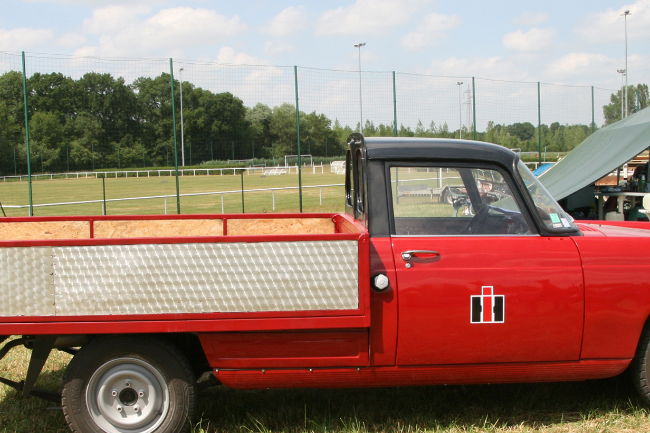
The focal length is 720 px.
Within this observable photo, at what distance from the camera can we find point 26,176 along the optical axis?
17.4 meters

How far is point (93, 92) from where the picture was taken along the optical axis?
17695 mm

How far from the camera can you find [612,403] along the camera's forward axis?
442 cm

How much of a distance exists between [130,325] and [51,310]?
40 centimetres

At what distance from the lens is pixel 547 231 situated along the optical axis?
13.0 feet

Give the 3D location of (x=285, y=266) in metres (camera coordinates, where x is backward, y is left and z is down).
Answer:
(-3.73, 0.20, 0.26)

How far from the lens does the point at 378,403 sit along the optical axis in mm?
4579

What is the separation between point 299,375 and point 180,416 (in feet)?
2.24

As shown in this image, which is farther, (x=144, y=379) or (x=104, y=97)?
(x=104, y=97)

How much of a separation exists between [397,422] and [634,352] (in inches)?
55.8

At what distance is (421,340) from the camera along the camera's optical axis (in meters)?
3.82

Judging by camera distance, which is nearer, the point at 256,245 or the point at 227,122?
the point at 256,245

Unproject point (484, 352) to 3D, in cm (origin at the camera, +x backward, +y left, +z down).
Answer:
(-386, -87, 74)

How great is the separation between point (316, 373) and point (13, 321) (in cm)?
158

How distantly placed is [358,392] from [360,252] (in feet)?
4.97

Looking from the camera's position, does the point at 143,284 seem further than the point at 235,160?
No

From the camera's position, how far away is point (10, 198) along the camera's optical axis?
21.8 m

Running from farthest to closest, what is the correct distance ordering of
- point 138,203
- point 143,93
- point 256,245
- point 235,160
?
1. point 138,203
2. point 235,160
3. point 143,93
4. point 256,245

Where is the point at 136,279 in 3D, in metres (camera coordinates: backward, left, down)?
(-3.75, 0.97, 0.33)

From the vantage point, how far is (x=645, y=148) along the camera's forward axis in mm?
12441

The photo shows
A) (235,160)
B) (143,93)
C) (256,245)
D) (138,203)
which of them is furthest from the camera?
(138,203)

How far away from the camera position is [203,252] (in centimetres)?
374

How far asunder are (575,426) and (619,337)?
1.94 ft
